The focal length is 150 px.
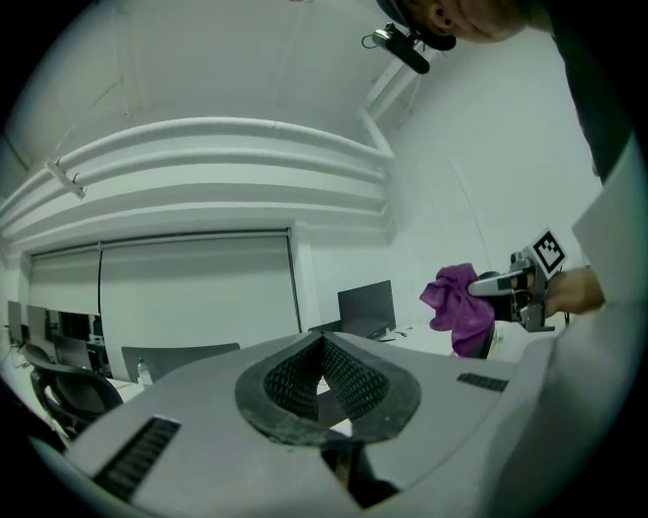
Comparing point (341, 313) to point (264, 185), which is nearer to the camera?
point (341, 313)

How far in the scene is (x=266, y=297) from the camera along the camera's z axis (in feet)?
3.69

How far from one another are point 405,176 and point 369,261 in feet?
3.26

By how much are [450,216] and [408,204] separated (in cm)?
43.5

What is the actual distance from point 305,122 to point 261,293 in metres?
1.94

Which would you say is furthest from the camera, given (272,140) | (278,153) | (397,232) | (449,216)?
(397,232)

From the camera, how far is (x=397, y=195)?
1.48 meters

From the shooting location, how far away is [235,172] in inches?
36.70

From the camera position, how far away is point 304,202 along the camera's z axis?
123.8 centimetres

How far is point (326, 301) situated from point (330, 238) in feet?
1.70

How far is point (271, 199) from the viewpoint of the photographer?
1127 millimetres

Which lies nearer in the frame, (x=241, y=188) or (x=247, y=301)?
(x=241, y=188)

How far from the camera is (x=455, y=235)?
3.345ft

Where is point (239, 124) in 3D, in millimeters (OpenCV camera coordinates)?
(-392, -631, 536)

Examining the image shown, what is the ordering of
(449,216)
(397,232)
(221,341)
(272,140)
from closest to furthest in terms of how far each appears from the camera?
1. (221,341)
2. (449,216)
3. (272,140)
4. (397,232)

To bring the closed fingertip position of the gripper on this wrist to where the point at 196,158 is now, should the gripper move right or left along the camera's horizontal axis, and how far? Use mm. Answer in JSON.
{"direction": "left", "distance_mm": 700}

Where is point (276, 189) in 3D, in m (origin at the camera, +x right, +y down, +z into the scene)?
(-0.343, -0.516, 1.081)

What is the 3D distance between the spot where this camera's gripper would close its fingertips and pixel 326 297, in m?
1.04

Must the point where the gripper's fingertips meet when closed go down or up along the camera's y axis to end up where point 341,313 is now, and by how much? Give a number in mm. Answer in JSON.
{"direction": "down", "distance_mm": 268}

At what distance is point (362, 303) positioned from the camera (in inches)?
38.00

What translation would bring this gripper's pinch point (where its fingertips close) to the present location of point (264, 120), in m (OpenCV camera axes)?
(-0.291, -0.730, 0.469)

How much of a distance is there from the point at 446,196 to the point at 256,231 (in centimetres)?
163.9

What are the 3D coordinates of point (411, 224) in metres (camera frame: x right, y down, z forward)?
(0.884, -0.329, 1.366)

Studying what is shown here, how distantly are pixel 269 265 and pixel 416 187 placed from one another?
1554 mm

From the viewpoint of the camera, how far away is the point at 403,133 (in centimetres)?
131.1

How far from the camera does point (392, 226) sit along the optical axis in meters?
1.54

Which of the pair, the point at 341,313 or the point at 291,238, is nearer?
the point at 341,313
